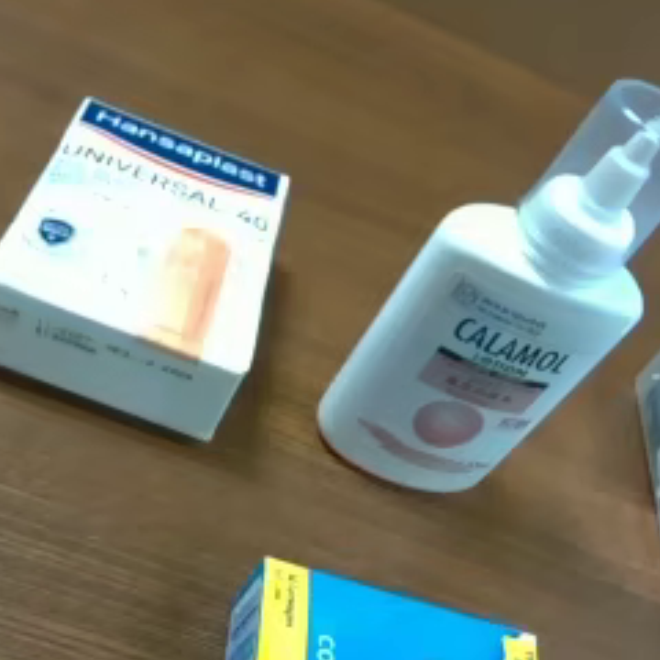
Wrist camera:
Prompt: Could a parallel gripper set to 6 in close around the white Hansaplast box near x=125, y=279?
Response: Yes.

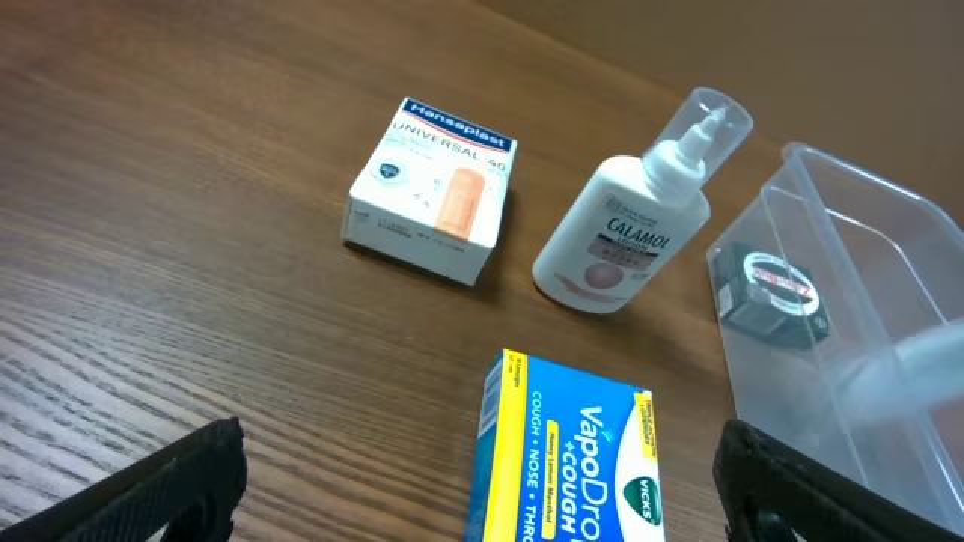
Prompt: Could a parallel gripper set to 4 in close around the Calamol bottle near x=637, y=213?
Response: Yes.

